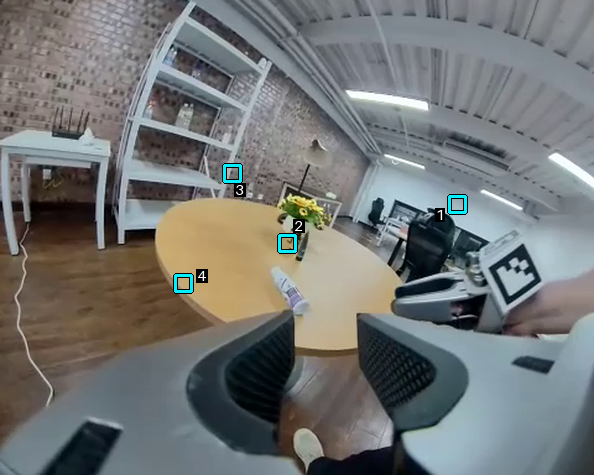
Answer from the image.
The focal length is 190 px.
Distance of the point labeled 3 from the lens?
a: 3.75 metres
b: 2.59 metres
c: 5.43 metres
b: 2.59 metres
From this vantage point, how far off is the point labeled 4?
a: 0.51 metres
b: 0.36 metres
b: 0.36 metres
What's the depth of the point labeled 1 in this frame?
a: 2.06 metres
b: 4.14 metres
b: 4.14 metres
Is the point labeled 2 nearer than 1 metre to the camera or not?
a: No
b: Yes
b: Yes
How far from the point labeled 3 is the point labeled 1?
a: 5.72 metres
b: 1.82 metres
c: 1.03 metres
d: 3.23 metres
a: 5.72 metres
